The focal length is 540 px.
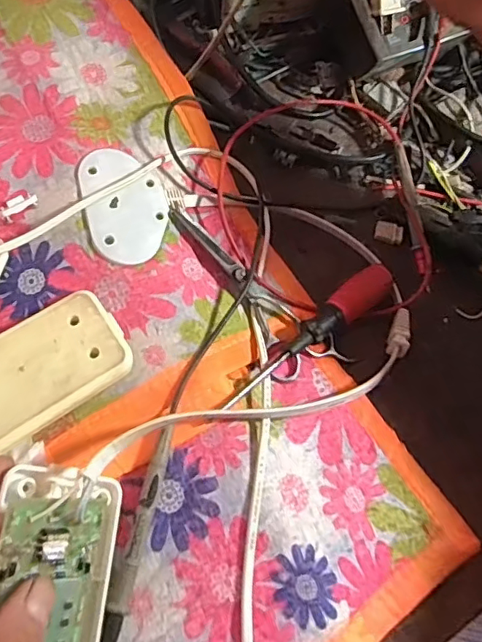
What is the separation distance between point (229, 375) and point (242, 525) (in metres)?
0.079

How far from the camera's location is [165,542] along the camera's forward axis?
0.978 feet

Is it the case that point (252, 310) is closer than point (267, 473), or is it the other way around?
point (267, 473)

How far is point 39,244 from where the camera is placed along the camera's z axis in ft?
1.061

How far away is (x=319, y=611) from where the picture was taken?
296 millimetres

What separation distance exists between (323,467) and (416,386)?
86 millimetres

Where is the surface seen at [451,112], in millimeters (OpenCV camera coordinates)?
(175, -176, 450)

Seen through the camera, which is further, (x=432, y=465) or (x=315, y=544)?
(x=432, y=465)

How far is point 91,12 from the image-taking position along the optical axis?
0.381m

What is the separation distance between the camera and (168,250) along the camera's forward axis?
34.4cm

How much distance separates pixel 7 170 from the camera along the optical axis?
333mm

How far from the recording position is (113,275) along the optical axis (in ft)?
1.068

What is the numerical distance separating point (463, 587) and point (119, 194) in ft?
0.992

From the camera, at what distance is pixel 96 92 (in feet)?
1.195

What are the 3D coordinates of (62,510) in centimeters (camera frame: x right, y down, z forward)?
(-8.3, 8.5, 25.6)

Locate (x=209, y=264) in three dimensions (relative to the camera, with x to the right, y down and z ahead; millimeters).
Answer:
(-22, -39, 359)

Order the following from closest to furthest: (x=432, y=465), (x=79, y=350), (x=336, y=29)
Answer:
(x=79, y=350), (x=432, y=465), (x=336, y=29)

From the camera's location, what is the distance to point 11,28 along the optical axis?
360 mm

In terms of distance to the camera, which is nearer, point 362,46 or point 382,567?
point 382,567

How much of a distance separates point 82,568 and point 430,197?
35.7 cm

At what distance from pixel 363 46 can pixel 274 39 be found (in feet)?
0.336

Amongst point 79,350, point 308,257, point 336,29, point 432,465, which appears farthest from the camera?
point 336,29

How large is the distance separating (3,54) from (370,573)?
1.321ft
